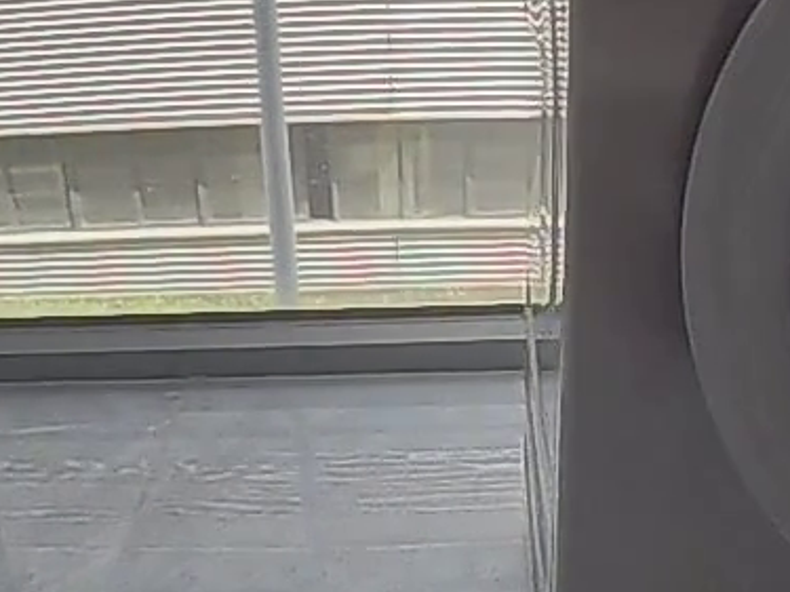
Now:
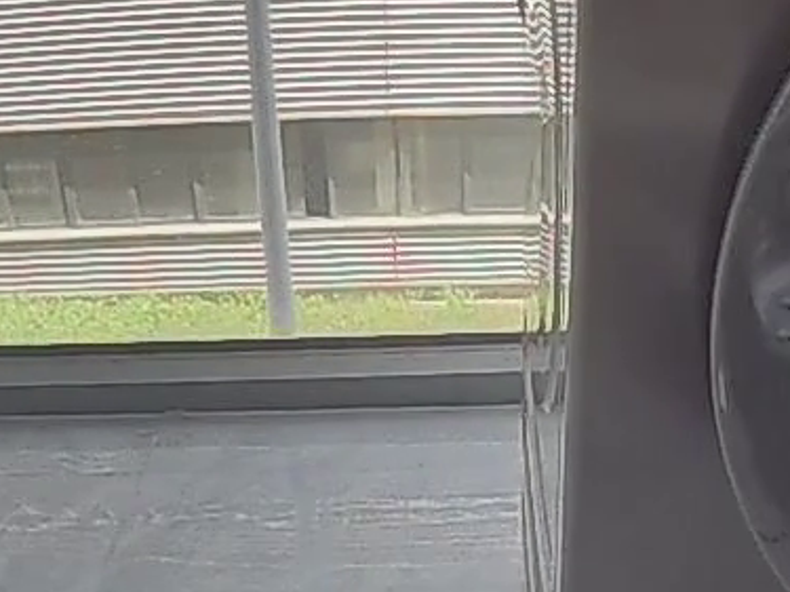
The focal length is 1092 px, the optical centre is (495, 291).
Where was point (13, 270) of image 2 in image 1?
[24, 267]
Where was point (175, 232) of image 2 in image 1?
[181, 234]
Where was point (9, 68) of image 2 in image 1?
[26, 64]
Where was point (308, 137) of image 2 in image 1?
[313, 141]
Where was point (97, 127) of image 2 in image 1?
[123, 110]
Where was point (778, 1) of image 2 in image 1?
out of view
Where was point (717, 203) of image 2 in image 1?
[687, 146]
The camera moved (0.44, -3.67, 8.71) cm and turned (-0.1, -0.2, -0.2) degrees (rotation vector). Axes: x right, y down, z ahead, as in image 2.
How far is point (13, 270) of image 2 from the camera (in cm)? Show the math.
In image 1: (24, 267)
Lens distortion: too large to triangulate
Depth ≈ 129.0 cm
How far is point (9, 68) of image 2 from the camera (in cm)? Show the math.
In image 1: (26, 64)
Lens distortion: too large to triangulate
Depth ≈ 118.1 cm
